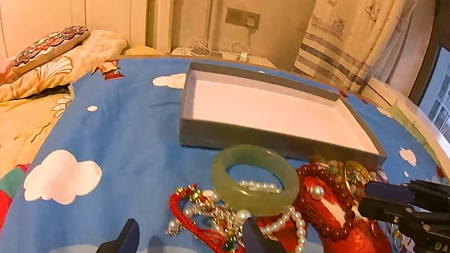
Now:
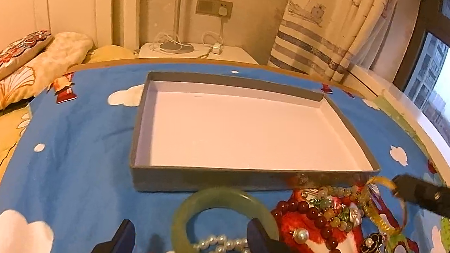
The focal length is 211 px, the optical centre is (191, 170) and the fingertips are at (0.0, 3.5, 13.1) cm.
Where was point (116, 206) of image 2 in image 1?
[163, 153]
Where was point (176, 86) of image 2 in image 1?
[213, 77]
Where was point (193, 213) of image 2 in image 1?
[228, 164]
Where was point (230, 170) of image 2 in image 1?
[263, 130]
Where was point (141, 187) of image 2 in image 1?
[186, 141]
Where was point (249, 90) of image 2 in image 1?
[275, 86]
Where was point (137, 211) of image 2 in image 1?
[182, 158]
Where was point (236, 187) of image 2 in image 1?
[265, 148]
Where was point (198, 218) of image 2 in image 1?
[232, 168]
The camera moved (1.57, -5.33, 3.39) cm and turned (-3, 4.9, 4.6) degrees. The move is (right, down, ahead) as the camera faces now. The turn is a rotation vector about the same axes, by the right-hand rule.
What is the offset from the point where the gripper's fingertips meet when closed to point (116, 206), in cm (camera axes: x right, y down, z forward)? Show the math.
Match in image 1: (163, 153)
Lens distortion: small
Corrected for the turn = (163, 153) rotated by (3, -4.9, -4.6) degrees = (142, 145)
Disparity in y = 145 − 206 = -61 px
Pixels from centre = 145 − 170 = -25 px
Depth = (focal length × move down − pixels from centre × move ahead) ÷ disparity = (211 × (-5.33) − (-25) × 3.39) ÷ (-61) = (-1124.63 − (-84.75)) ÷ (-61) = -1039.88 ÷ (-61) = 17.0 cm
Right of the camera ≈ -6.4 cm
Down from the camera ≈ 3.0 cm
Offset = (right, down, depth) − fingertips = (-6.4, 3.0, 17.0) − (0.0, 3.5, 13.1) = (-6.4, -0.5, 3.9) cm
Between the fingers? no
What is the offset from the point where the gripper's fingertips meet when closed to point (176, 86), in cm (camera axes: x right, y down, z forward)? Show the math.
Match in image 1: (213, 77)
Lens distortion: too large to triangulate
Depth by eye ≈ 27.7 cm
Right of the camera ≈ -2.1 cm
Down from the camera ≈ -11.7 cm
Offset = (right, down, depth) − fingertips = (-2.1, -11.7, 27.7) − (0.0, 3.5, 13.1) = (-2.1, -15.2, 14.6) cm
Between the fingers? no
